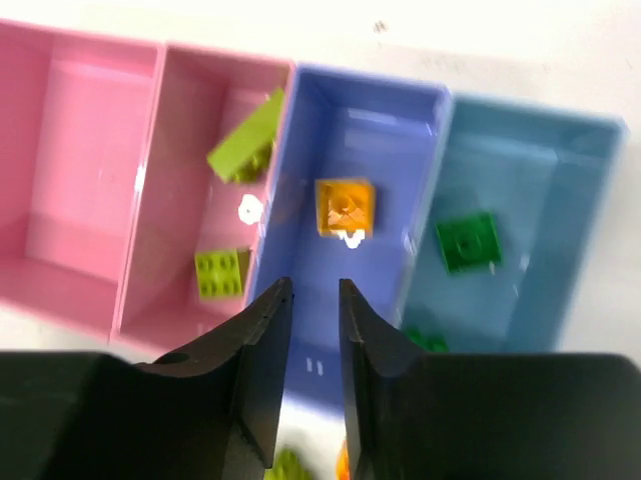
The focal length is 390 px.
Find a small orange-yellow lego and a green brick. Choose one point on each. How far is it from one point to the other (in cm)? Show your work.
Small orange-yellow lego: at (346, 200), depth: about 23.6 cm
Green brick: at (468, 239), depth: about 22.4 cm
Difference across the image: about 7.3 cm
Depth difference = 23.6 - 22.4 = 1.2 cm
Straight-line distance = sqrt(difference across the image^2 + depth difference^2) = sqrt(7.3^2 + 1.2^2) = 7.4 cm
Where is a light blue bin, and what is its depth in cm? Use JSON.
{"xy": [531, 165], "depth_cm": 23.3}
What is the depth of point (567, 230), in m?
0.194
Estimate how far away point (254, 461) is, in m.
0.089
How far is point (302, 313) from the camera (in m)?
0.266
